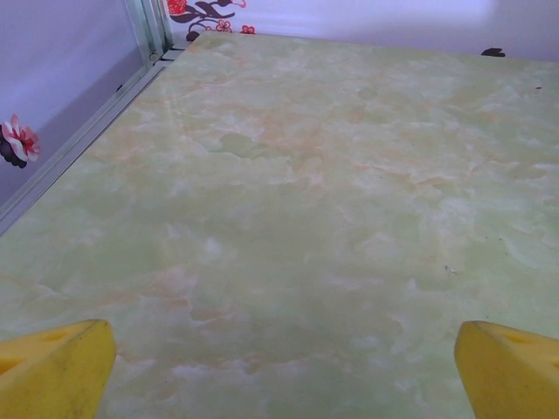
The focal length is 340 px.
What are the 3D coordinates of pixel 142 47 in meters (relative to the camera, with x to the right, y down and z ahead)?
(-0.170, -0.202, 0.424)

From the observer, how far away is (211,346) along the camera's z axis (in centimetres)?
16.6

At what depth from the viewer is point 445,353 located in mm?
162

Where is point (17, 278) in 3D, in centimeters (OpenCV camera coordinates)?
(-14.8, 3.9, 19.2)

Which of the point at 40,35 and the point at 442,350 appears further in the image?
the point at 40,35

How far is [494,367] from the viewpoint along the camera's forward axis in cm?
7.6

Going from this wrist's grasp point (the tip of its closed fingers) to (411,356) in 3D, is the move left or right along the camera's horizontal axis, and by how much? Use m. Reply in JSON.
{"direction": "right", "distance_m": 0.062}

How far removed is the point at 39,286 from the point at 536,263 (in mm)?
281

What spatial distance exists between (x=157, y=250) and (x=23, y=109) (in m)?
0.206

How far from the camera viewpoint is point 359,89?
12.90 inches

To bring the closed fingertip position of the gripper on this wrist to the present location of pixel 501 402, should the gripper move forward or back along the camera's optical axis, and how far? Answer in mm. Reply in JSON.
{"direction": "back", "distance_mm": 20}

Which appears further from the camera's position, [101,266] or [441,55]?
[441,55]

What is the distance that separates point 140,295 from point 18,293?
2.66 inches

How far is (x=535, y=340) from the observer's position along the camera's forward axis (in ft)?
0.247

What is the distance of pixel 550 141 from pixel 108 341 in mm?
330

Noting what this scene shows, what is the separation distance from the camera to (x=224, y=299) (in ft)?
0.598

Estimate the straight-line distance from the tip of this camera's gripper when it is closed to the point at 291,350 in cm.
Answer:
7.9

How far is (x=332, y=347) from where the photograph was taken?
0.541 feet

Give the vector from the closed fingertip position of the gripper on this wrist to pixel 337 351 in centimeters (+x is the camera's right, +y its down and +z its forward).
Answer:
(2.7, 3.8, 6.9)

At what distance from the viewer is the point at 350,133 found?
0.280 metres

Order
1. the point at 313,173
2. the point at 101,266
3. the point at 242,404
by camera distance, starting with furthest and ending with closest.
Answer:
the point at 313,173, the point at 101,266, the point at 242,404

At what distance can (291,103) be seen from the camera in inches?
12.30

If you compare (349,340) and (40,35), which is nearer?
(349,340)

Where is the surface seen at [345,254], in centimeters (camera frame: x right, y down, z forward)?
(3.9, 2.6, 20.1)

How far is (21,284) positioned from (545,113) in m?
0.412

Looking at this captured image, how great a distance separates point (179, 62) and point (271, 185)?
21.7 cm

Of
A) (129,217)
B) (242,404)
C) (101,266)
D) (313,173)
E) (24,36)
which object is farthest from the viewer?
(24,36)
